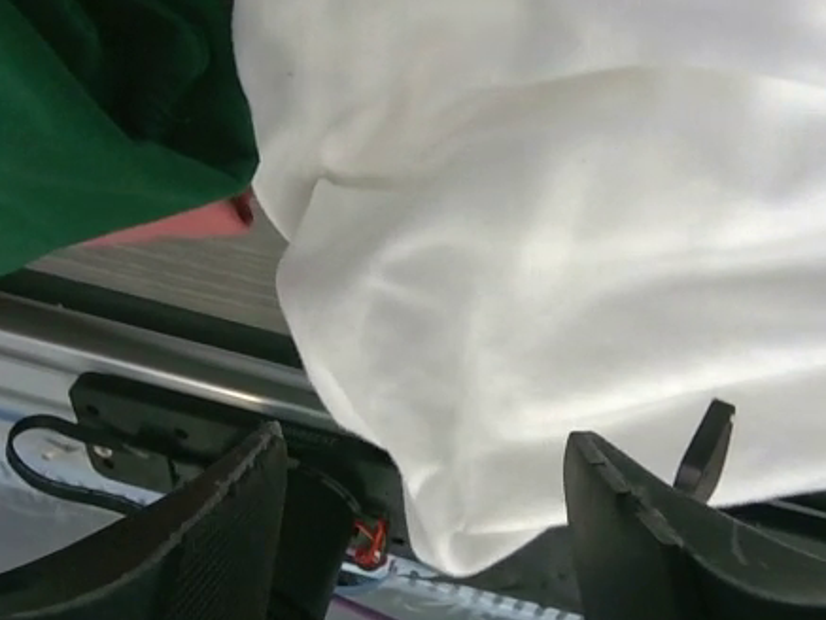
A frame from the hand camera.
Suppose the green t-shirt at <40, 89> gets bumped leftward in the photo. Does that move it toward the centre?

no

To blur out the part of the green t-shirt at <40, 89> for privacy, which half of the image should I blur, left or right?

left

